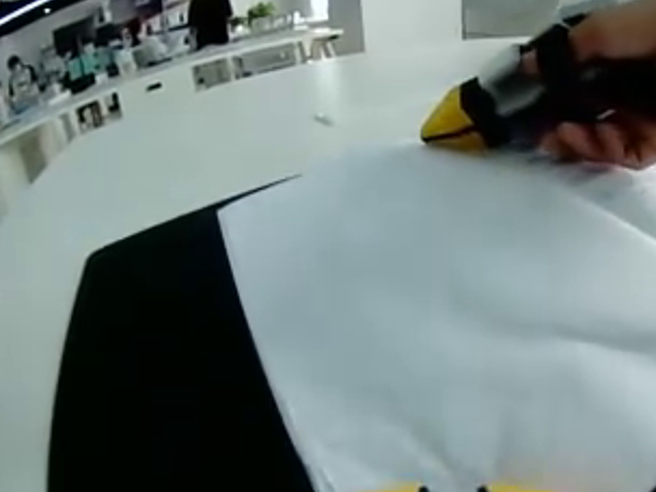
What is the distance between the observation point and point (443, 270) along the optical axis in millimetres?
203

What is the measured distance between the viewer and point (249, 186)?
1.169 ft

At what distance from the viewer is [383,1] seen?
2.526 meters

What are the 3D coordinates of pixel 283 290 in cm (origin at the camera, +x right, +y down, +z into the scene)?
(-2.2, 2.1, 22.1)

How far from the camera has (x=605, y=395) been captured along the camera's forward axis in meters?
0.121

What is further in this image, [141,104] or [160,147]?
[141,104]

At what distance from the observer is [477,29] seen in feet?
10.568

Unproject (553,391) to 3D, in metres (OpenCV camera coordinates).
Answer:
(0.072, 0.048, 0.130)

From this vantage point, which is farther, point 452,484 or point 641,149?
point 641,149

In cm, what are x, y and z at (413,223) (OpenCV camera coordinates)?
(4.6, -1.3, 24.7)

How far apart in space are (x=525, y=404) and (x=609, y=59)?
217mm

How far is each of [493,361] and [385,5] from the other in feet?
9.382

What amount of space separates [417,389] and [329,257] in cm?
10.2

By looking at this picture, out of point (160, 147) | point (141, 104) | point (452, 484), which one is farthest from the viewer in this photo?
point (141, 104)

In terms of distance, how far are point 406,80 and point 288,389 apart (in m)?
0.566

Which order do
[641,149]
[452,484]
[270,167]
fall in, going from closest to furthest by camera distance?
[452,484] → [641,149] → [270,167]

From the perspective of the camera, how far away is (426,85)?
58.7 centimetres

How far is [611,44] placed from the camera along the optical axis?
0.690ft

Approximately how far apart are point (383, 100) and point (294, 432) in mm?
463

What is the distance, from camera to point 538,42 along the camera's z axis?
0.810ft

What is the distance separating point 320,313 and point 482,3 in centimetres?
363.7

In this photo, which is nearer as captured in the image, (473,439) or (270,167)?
(473,439)

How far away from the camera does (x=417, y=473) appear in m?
0.120
